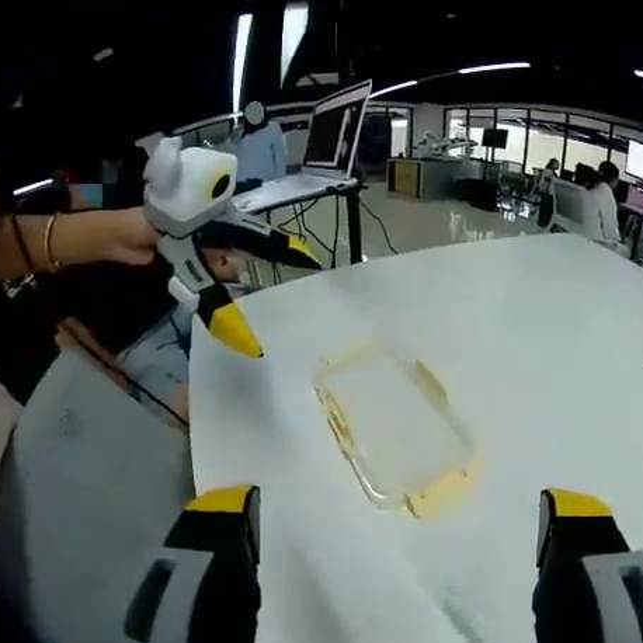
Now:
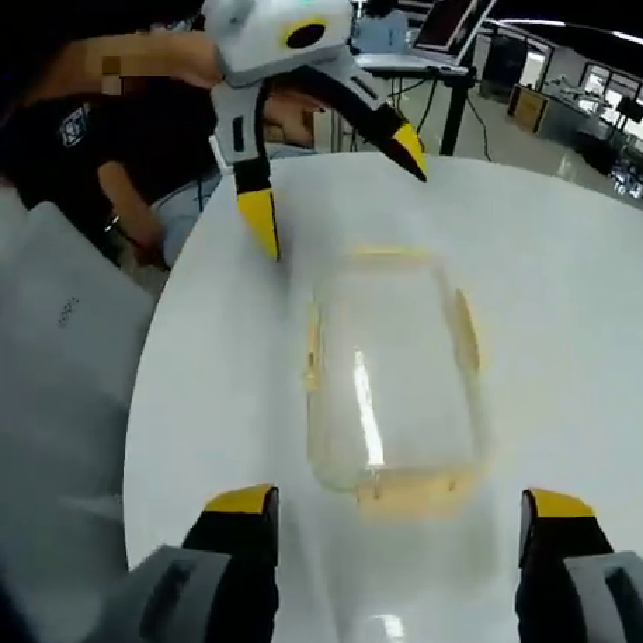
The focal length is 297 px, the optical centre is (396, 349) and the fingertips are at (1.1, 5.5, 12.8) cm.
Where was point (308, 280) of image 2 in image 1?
[304, 387]
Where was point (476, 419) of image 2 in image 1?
[462, 434]
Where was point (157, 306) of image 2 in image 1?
[190, 435]
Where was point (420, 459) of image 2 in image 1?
[436, 467]
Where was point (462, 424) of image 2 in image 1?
[453, 438]
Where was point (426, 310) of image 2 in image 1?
[397, 381]
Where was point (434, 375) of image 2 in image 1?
[421, 417]
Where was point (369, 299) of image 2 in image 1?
[356, 387]
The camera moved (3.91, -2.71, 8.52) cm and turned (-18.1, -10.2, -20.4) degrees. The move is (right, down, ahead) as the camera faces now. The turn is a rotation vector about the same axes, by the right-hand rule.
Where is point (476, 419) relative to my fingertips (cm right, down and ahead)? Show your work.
Same point in image 1: (462, 434)
Lens distortion: small
Corrected for the turn = (462, 434) rotated by (18.1, 10.2, 20.4) degrees = (497, 368)
Disparity in y = 368 − 419 = -51 px
Pixels from centre = 368 − 349 = 19 px
Depth = (focal length × move down − pixels from centre × move ahead) / disparity = (297 × (-2.71) − 19 × 8.52) / (-51) = (-804.87 − 161.88) / (-51) = -966.75 / (-51) = 19.0 cm
Right of the camera ≈ 5.4 cm
Down from the camera ≈ 4.7 cm
From the fingertips = (right, down, depth) − fingertips = (5.4, 4.7, 19.0) − (1.1, 5.5, 12.8) = (4.3, -0.8, 6.2) cm
Between the fingers? no
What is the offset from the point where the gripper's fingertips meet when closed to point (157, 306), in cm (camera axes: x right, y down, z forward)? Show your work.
Same point in image 1: (190, 435)
Lens distortion: too large to triangulate
Estimated depth ≈ 19.9 cm
Right of the camera ≈ -21.3 cm
Down from the camera ≈ -3.8 cm
From the fingertips = (right, down, depth) − fingertips = (-21.3, -3.8, 19.9) − (1.1, 5.5, 12.8) = (-22.4, -9.3, 7.1) cm
Between the fingers? no
